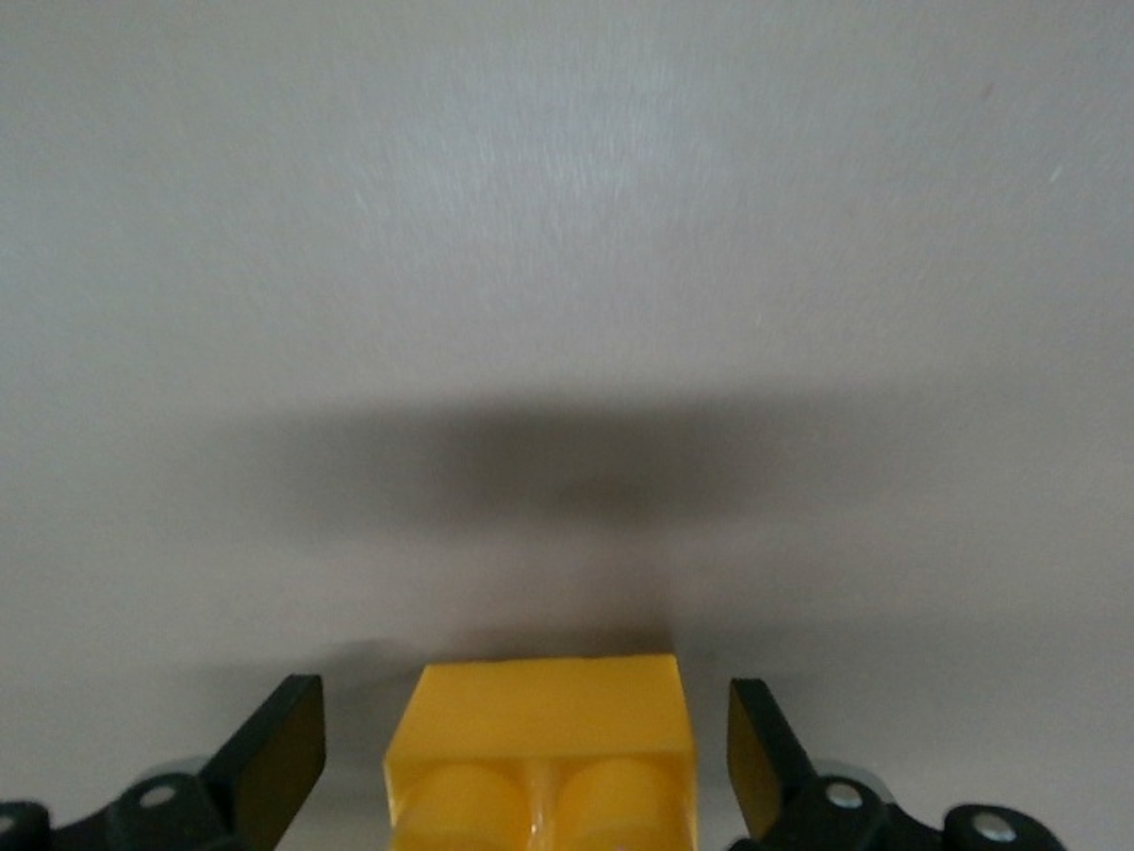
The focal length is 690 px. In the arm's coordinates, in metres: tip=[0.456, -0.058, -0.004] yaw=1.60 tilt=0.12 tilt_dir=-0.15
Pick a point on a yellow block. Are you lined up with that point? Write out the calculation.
Yellow block: at (537, 754)
Going straight down, the gripper lands at: (529, 693)
Gap right in the picture ≈ 0.004 m
Gap up in the picture ≈ 0.003 m
Picture right, in the arm's axes = (cos(yaw), sin(yaw)) = (cos(1.60), sin(1.60)) = (-0.029, 1.000)
Picture up, in the arm's axes = (-sin(yaw), cos(yaw)) = (-1.000, -0.029)
Move = gap right * picture right + gap up * picture up = 0.004 * (-0.029, 1.000) + 0.003 * (-1.000, -0.029) = (-0.003, 0.004) m
Goal = tip + move = (0.456, -0.058) + (-0.003, 0.004) = (0.453, -0.054) m
Distance to move = sqrt((-0.003)^2 + 0.004^2) = 0.005 m
Lined up (within 0.02 m)? 0.005 < 0.02, so yes
